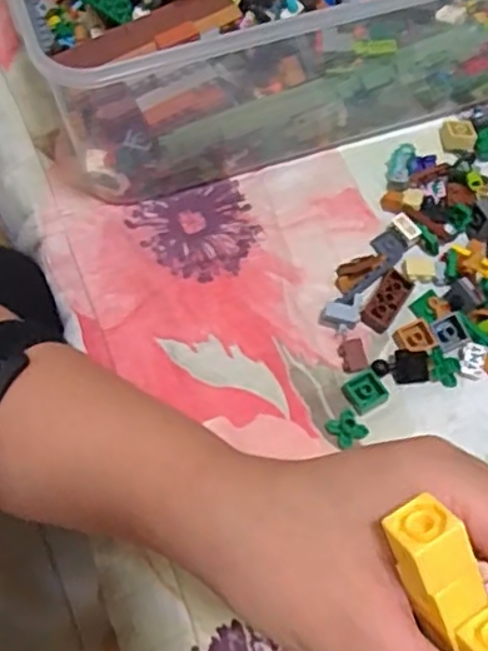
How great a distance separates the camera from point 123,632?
1.174 feet

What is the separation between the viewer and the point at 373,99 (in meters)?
0.423

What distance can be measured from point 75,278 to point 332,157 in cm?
16.9

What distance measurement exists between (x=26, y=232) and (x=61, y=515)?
7.65 inches

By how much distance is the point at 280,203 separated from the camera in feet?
1.354

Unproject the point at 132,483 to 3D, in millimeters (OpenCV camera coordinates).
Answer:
(-38, 52, 245)

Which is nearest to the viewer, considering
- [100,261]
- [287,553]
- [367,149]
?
[287,553]

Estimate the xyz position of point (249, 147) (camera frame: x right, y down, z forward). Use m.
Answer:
(0.003, -0.103, 0.407)

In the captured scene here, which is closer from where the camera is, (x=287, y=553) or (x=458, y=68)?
(x=287, y=553)

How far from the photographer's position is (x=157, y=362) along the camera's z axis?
0.374 metres

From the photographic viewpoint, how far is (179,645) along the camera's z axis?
0.340 m

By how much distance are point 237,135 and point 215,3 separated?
9.1cm

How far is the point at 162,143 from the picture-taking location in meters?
0.405

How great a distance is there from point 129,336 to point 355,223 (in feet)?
0.467

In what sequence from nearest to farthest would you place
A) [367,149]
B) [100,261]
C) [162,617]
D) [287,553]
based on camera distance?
[287,553] < [162,617] < [100,261] < [367,149]

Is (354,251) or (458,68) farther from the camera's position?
(458,68)

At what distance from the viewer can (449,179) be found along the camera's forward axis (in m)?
0.415

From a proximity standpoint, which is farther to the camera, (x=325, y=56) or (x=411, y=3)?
(x=411, y=3)

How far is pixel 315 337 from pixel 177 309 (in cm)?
7.4

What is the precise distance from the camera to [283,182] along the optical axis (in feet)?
1.382

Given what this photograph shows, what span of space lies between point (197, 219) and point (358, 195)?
0.313ft

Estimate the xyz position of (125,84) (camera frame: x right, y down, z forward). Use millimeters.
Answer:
(-69, -140, 404)

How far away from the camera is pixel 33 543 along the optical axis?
31.73 inches
